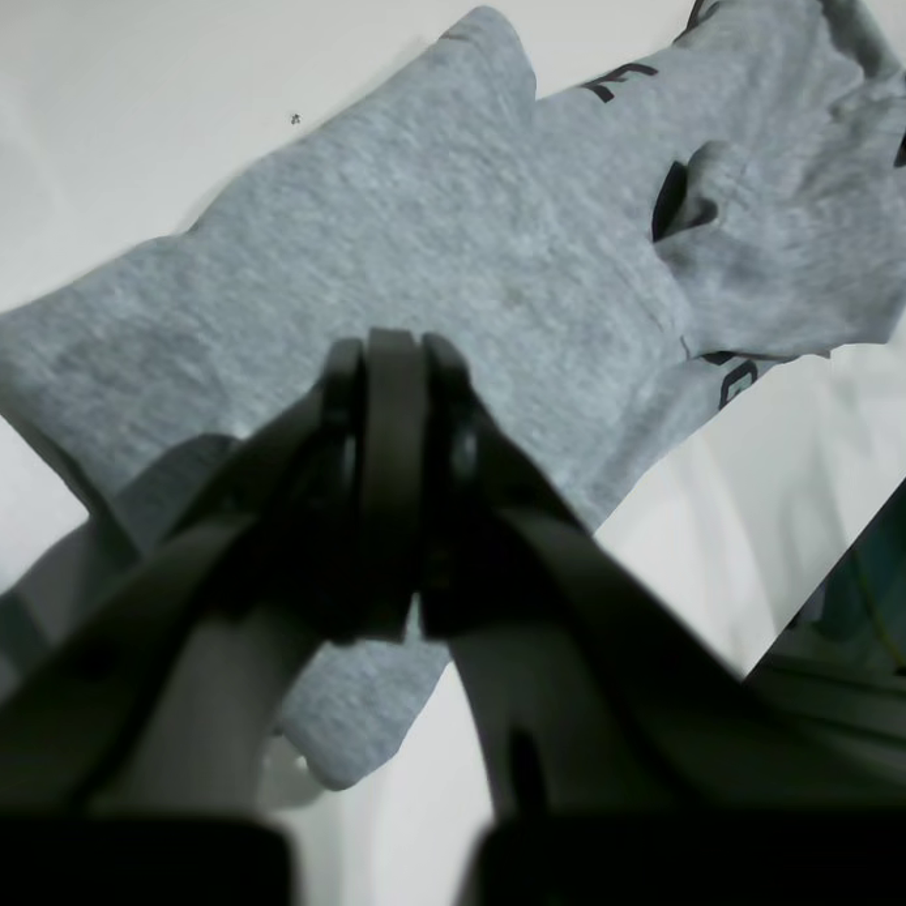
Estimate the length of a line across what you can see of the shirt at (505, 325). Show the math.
Real span ≈ 19.1 cm
Edge pixels: (362, 99), (617, 503)
Span in pixels = √((617 − 362)² + (503 − 99)²) = 478 px
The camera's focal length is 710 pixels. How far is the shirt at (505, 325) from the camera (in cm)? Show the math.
Distance from the camera = focal length × real span ÷ span in pixels = 710 × 19.1 ÷ 478 = 28.4 cm
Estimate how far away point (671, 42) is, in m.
0.361
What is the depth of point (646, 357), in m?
0.316
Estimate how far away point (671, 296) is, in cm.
32.5
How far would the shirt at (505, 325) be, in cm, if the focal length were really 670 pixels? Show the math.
Distance from the camera = focal length × real span ÷ span in pixels = 670 × 19.1 ÷ 478 = 26.8 cm
